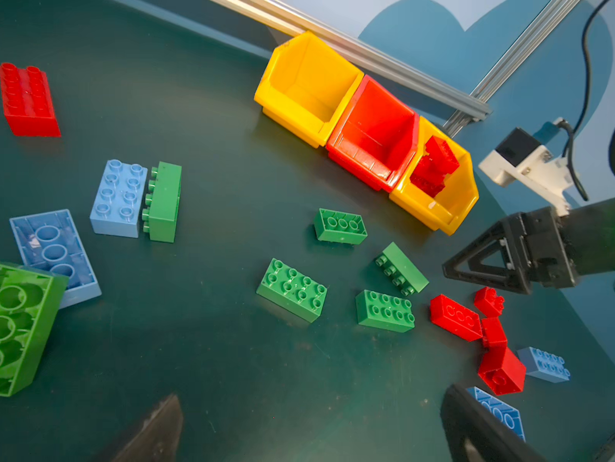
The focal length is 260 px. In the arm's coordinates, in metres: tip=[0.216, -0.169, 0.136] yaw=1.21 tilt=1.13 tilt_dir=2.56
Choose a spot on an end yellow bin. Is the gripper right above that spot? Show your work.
End yellow bin: at (466, 188)
Where the gripper would land: (228, 429)
Offset right in the picture ≈ 0.315 m
Offset up in the picture ≈ 0.310 m
Picture right, in the arm's axes = (cos(yaw), sin(yaw)) = (cos(1.21), sin(1.21)) = (0.353, 0.936)
Picture up, in the arm's axes = (-sin(yaw), cos(yaw)) = (-0.936, 0.353)
Move = offset right × picture right + offset up × picture up = 0.315 × (0.353, 0.936) + 0.310 × (-0.936, 0.353) = (-0.179, 0.404) m
Target = tip + move = (0.216, -0.169) + (-0.179, 0.404) = (0.037, 0.235) m
Distance to move = √((-0.179)² + 0.404²) = 0.442 m
Lined up (within 0.02 m)? 0.442 ≥ 0.02, so no
